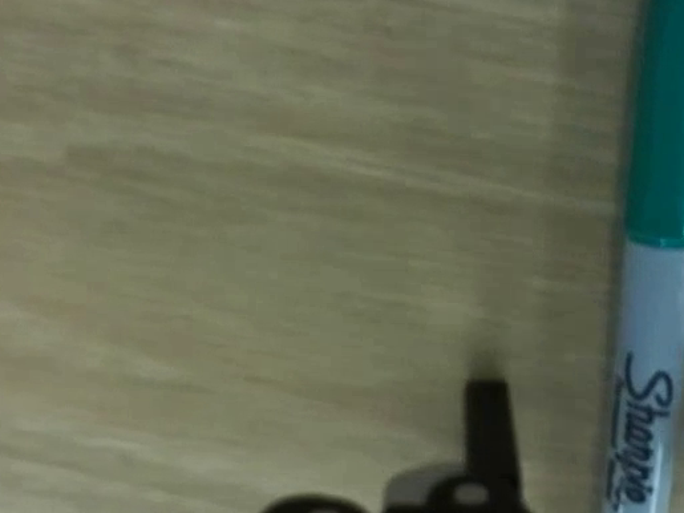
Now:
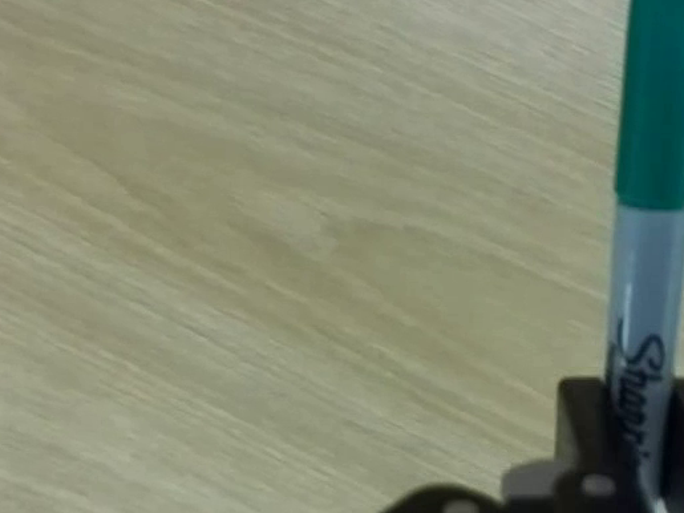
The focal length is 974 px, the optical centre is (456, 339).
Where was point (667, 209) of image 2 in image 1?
moved
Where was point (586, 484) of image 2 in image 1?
on the gripper
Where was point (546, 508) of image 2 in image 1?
on the gripper
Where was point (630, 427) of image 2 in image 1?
on the gripper
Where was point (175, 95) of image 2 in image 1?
out of view
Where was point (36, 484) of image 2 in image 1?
out of view
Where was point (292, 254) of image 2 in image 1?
out of view
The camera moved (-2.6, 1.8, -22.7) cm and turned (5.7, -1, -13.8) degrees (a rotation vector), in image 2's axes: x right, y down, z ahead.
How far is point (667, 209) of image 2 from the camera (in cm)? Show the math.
Match in image 1: it moved, so can't triangulate
Depth by eye ≈ 15.5 cm
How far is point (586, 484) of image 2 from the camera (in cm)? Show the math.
Match in image 1: it moves with the camera, so can't triangulate
Depth by eye ≈ 12.9 cm
